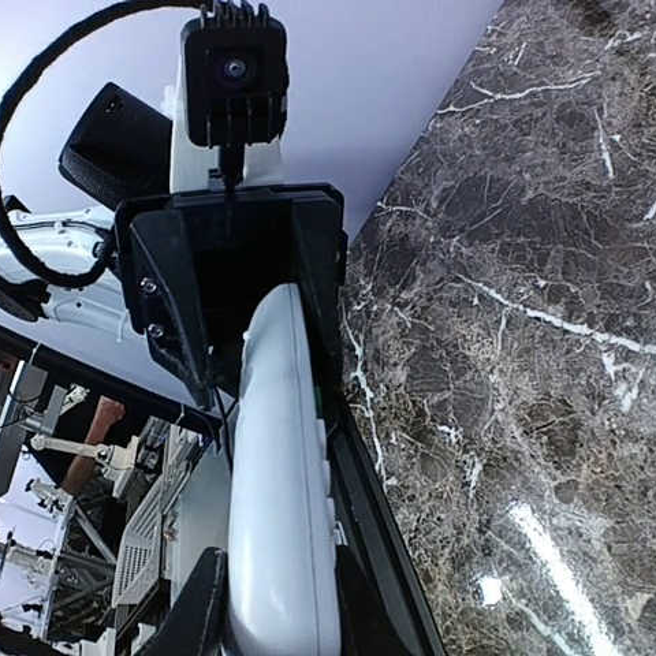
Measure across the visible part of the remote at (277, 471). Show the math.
Physical span ≈ 2.0 cm
Opposite edges: (232, 472), (328, 470)
Span in the image = sqrt((328 - 232)^2 + (472 - 470)^2) = 96 px
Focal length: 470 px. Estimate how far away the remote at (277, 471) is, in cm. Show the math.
Depth = focal length * physical span / span in the image = 470 * 2.0 / 96 = 9.8 cm
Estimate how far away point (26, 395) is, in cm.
85.4
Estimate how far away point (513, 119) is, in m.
0.42
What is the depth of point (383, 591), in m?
0.33
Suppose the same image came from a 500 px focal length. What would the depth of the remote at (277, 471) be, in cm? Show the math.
Depth = focal length * physical span / span in the image = 500 * 2.0 / 96 = 10.4 cm
